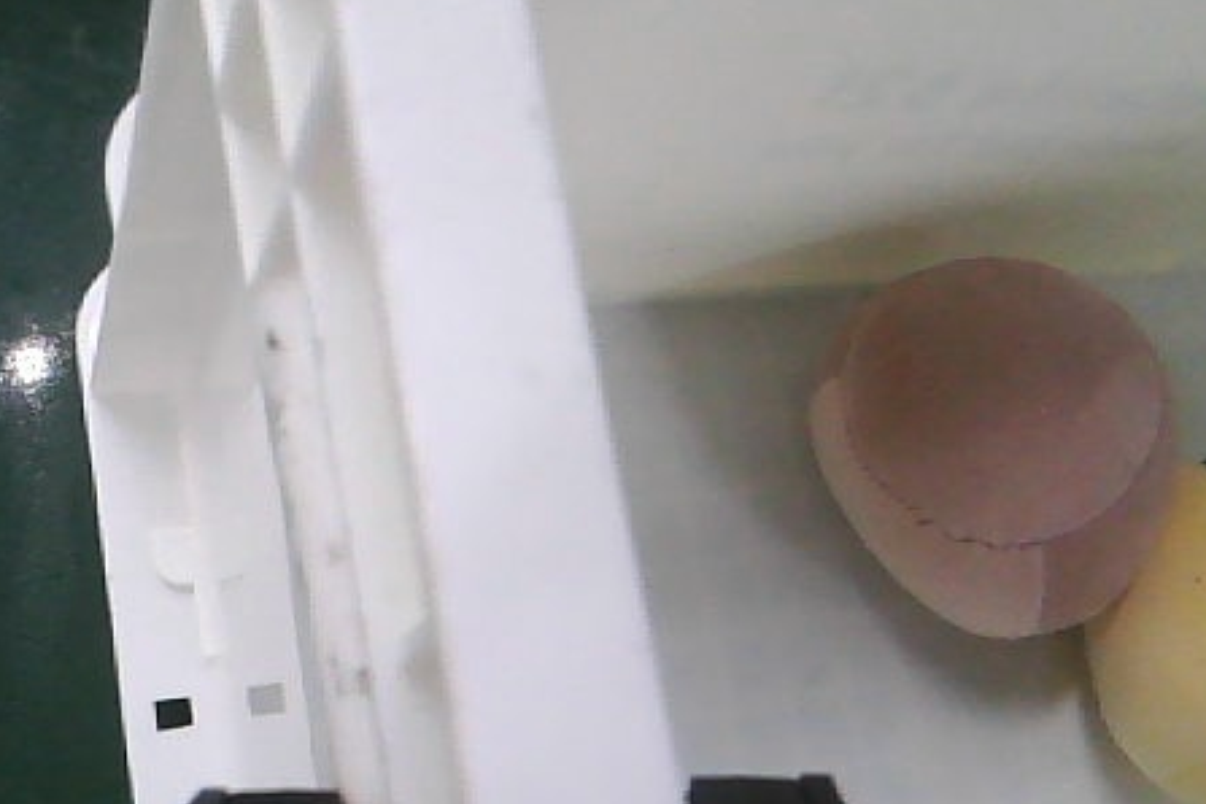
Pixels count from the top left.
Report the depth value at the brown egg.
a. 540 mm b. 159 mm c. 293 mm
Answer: c. 293 mm
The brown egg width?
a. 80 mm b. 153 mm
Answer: a. 80 mm
